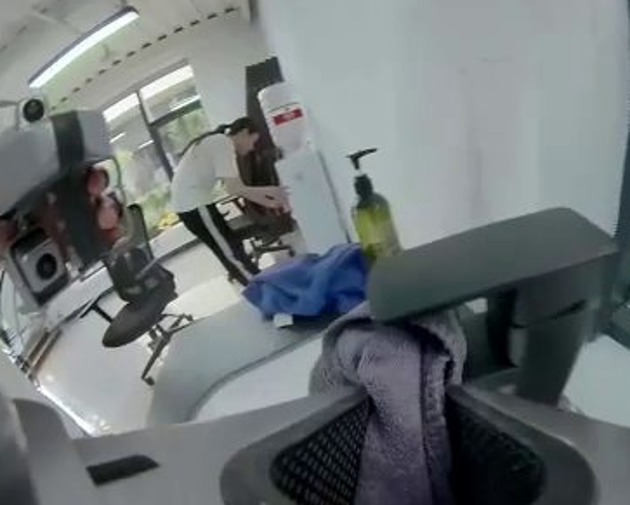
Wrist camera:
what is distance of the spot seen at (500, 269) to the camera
approx. 3 inches
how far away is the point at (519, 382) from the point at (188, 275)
approx. 147 inches
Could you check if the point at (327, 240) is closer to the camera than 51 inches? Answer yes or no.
no
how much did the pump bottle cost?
can't tell from the photo
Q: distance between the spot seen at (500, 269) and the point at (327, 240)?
approx. 76 inches
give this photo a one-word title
workspace
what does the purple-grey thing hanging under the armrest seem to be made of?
it seems to be made of a soft, textured fabric, like a towel.
